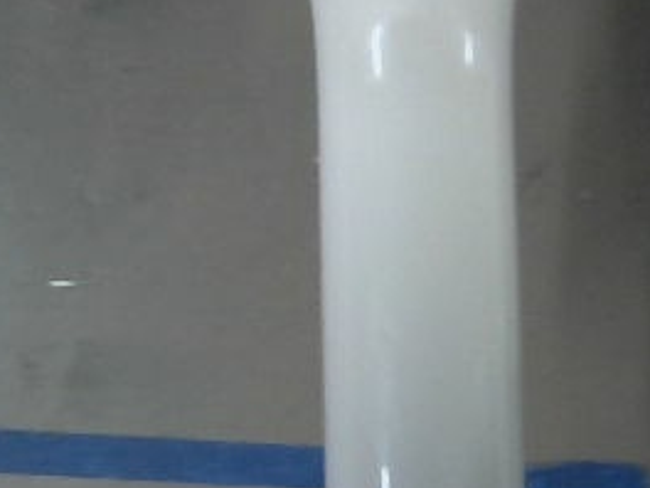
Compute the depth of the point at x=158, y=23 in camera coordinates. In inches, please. 8.8 in or so.
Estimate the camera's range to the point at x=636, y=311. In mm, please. Somewhere near 235 mm.
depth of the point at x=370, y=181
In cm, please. 12.8 cm, roughly.
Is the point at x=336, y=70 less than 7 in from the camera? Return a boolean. true
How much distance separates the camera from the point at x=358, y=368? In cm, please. The camera is 13.0 cm from the point at x=358, y=368.
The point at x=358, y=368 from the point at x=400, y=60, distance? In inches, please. Approximately 1.4 in.
